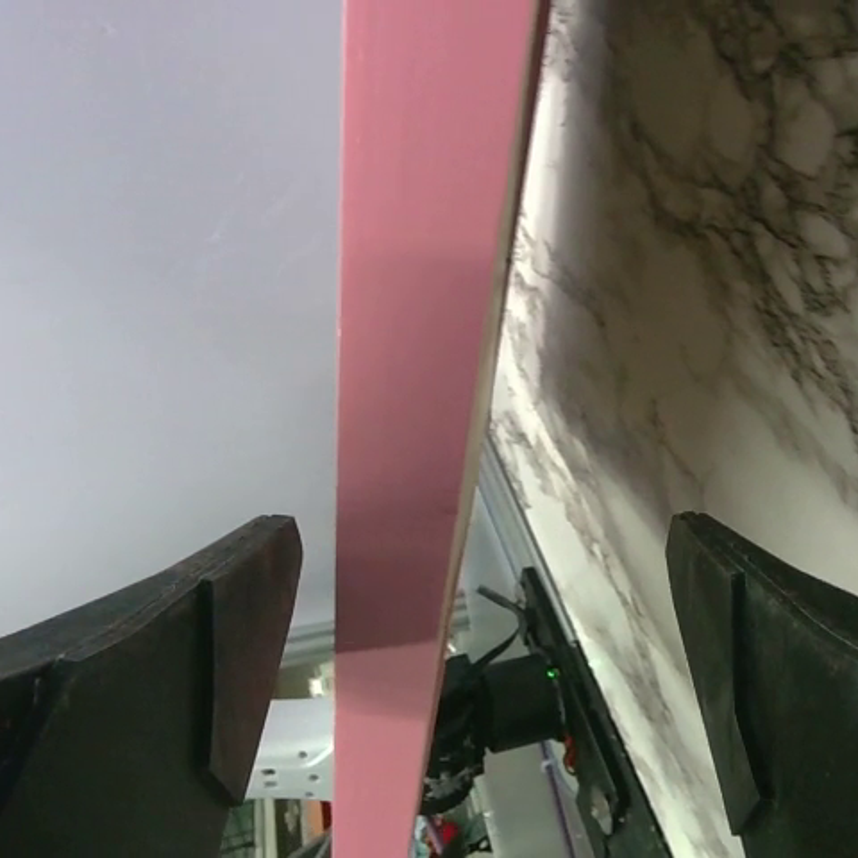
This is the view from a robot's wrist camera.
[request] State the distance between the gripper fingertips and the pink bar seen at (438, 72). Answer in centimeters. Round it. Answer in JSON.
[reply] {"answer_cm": 9}
